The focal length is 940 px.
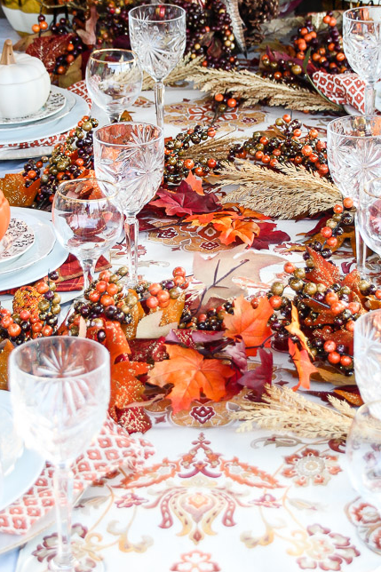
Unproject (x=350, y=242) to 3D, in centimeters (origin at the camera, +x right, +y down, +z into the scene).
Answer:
(21, -6, 121)

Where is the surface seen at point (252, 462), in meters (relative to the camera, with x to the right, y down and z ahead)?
(0.05, 0.16, 0.84)

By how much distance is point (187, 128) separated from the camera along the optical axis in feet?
5.16

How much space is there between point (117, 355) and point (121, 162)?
0.81 ft

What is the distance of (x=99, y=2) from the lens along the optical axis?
1781 millimetres

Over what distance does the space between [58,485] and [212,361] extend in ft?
0.92

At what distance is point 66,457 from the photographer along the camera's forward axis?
2.24 feet

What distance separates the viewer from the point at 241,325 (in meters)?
0.95

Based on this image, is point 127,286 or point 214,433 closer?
point 214,433

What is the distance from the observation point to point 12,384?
67 cm

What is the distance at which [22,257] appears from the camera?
3.66 feet

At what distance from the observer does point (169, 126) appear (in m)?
1.58

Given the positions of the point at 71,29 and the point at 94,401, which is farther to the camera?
the point at 71,29

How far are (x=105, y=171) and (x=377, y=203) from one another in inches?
12.4

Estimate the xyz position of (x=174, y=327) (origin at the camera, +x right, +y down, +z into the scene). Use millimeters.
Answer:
(-16, 42, 969)

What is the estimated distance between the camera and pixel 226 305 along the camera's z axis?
97cm

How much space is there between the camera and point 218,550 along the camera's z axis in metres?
0.73

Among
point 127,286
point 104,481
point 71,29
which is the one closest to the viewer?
point 104,481

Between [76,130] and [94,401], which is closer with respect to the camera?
[94,401]

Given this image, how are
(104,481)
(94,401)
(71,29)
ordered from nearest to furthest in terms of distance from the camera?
(94,401) < (104,481) < (71,29)

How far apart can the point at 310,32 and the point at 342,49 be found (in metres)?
0.07

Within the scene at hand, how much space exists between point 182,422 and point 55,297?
0.19m

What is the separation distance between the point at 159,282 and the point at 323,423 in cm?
34
